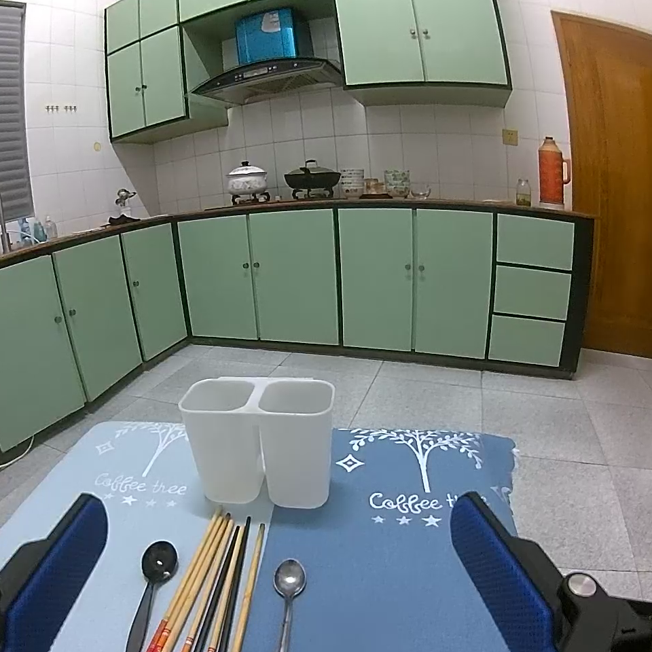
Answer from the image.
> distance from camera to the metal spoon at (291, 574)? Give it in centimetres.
Approximately 35.2 cm.
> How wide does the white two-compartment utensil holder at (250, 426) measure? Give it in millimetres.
I'd say 144 mm.
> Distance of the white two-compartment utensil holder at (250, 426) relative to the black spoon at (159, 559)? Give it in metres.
0.159 m or so.
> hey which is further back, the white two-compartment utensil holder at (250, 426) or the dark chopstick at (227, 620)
The white two-compartment utensil holder is the more distant one.
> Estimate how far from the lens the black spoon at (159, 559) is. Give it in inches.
It's 14.4 in away.
